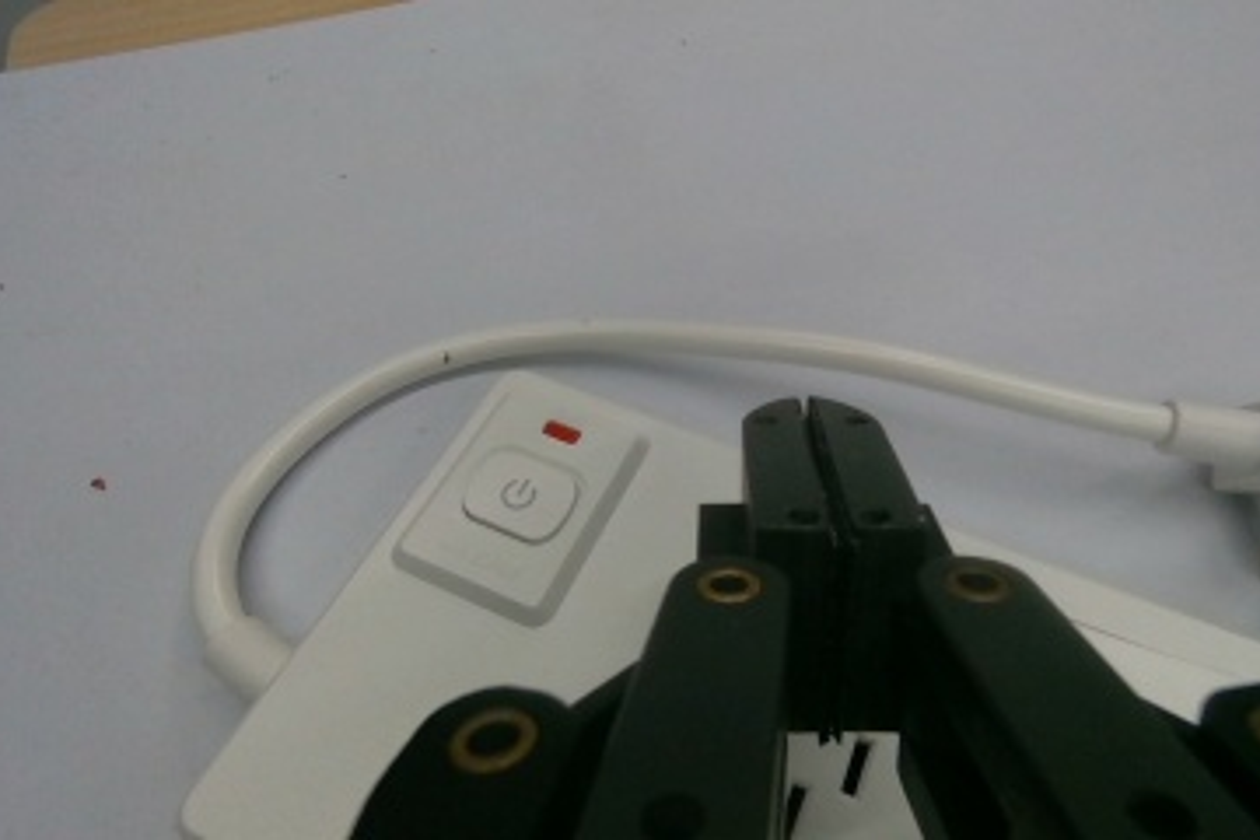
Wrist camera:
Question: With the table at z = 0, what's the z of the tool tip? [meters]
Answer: 0.042 m

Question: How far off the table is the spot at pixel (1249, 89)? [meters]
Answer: 0.000 m

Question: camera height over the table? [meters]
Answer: 0.141 m

